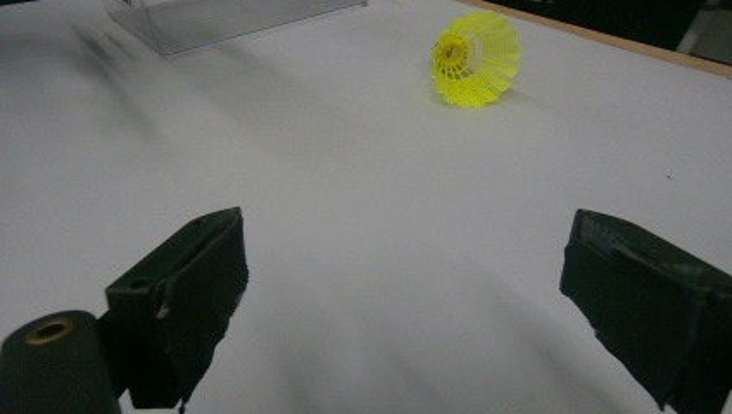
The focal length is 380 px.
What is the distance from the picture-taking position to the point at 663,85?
11.92 inches

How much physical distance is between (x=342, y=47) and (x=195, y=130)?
0.553ft

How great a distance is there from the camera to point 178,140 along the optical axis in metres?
0.242

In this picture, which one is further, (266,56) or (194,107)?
(266,56)

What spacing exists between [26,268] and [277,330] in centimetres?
12.2

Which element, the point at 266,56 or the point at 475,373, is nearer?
the point at 475,373

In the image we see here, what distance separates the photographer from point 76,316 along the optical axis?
63 mm

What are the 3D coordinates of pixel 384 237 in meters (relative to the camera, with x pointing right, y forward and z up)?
(0.009, 0.183, -0.015)

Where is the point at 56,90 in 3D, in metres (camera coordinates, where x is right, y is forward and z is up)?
(-0.242, 0.291, 0.091)

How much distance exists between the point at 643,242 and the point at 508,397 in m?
0.083

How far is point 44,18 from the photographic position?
41.2 centimetres

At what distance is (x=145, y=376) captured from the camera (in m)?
0.064

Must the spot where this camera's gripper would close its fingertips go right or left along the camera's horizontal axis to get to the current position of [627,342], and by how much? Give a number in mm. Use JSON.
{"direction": "right", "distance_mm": 42}

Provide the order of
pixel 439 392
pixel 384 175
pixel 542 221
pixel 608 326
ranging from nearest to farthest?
pixel 608 326, pixel 439 392, pixel 542 221, pixel 384 175

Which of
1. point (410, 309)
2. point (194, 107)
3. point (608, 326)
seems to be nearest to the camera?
point (608, 326)

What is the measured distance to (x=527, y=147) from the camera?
0.782 ft

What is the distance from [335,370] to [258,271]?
5.8 centimetres

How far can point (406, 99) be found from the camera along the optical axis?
0.281 m

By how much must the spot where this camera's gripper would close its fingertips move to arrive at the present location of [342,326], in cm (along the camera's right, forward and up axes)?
(-1.8, 3.7, -4.1)

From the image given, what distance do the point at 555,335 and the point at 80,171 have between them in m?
0.262

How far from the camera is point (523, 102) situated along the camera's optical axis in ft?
0.917

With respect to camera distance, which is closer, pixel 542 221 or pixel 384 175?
pixel 542 221

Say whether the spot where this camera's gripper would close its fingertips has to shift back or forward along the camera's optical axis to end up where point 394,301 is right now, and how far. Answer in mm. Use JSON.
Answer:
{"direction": "forward", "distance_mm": 45}

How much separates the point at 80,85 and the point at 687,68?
1.679ft

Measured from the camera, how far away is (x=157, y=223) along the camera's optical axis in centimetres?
18.9

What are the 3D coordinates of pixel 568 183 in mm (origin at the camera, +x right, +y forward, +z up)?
(116, 213, 13)

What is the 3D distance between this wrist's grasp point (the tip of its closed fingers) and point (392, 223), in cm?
7.8
